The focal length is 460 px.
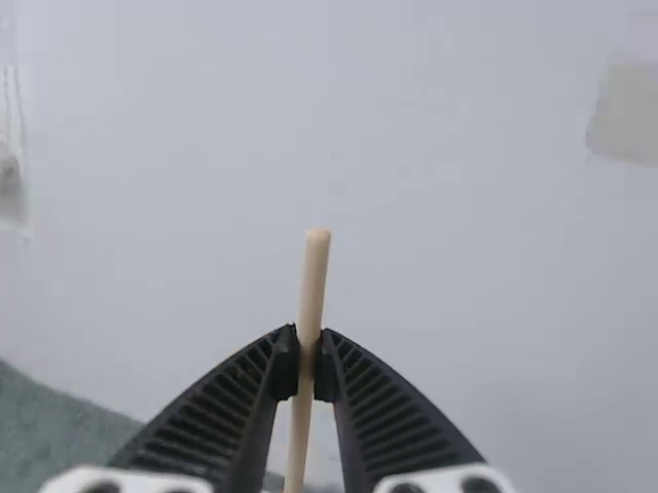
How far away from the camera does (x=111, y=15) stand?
0.407 meters

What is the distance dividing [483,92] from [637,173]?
113mm

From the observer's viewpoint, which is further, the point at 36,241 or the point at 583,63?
the point at 36,241

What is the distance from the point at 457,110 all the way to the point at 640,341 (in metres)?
0.208

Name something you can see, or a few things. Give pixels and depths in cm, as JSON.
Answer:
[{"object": "pale wall", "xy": [411, 123], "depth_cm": 34.3}]

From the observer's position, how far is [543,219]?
329 mm

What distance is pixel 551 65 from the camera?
304mm

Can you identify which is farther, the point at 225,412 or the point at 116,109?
the point at 116,109

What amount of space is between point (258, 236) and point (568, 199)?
0.809ft

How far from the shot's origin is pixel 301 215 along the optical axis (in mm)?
390

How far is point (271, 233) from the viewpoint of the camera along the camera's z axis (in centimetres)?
40.4

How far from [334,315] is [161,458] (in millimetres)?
326

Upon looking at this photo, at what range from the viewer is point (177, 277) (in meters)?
0.451

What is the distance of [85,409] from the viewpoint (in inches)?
19.63

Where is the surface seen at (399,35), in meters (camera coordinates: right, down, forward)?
(0.043, -0.150, 0.330)

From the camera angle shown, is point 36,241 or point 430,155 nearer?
point 430,155

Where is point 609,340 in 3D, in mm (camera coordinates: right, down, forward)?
(194, 67, 335)

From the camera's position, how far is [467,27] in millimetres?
314
